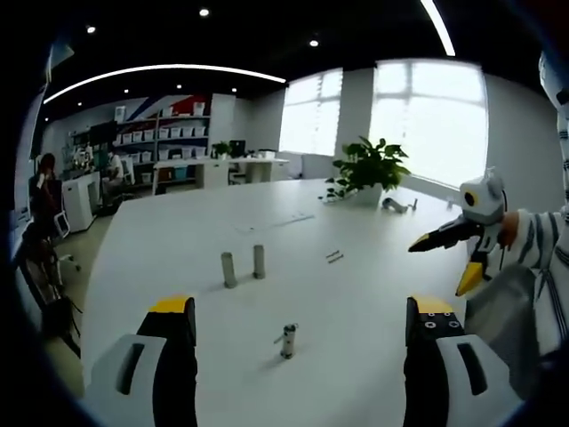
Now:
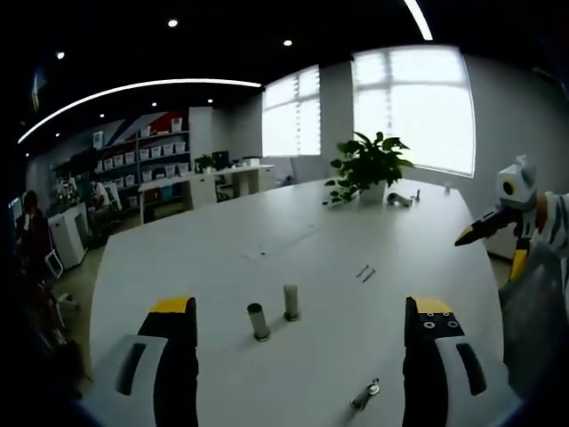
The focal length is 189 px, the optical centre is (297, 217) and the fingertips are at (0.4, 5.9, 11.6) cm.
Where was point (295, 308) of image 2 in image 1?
[262, 267]
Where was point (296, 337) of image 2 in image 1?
[258, 291]
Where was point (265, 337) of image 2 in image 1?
[233, 286]
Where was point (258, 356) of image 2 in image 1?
[222, 298]
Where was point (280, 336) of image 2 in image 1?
[246, 288]
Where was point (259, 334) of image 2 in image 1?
[228, 283]
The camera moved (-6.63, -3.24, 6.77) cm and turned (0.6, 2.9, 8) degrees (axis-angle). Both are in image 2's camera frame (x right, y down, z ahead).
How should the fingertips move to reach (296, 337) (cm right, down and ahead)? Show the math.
In image 1: (258, 291)
Lens distortion: too large to triangulate
Depth by eye ≈ 23.7 cm
Right of the camera ≈ -0.2 cm
Down from the camera ≈ 17.7 cm
From the fingertips = (right, down, depth) - fingertips = (-0.2, 17.7, 23.7) - (0.4, 5.9, 11.6) = (-0.6, 11.8, 12.1) cm
Would closing now pinch that exact spot? no
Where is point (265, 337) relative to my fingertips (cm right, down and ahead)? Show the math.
In image 1: (233, 286)
Lens distortion: too large to triangulate
Depth by eye ≈ 23.0 cm
Right of the camera ≈ -4.7 cm
Down from the camera ≈ 17.4 cm
From the fingertips = (right, down, depth) - fingertips = (-4.7, 17.4, 23.0) - (0.4, 5.9, 11.6) = (-5.1, 11.5, 11.4) cm
Would closing now pinch that exact spot? no
